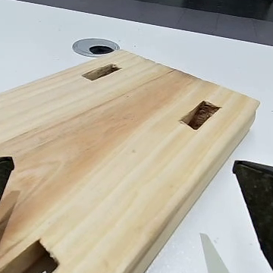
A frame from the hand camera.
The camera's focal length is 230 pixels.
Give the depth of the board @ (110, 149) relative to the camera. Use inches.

Somewhere near 5.1 in.

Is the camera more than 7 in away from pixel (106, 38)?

Yes

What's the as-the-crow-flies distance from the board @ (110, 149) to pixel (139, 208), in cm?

Looks like 4.0 cm.

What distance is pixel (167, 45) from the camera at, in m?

The depth is 0.317 m.

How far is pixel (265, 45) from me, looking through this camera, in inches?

Around 13.7 in.

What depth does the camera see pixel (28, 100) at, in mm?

I'd say 160 mm.

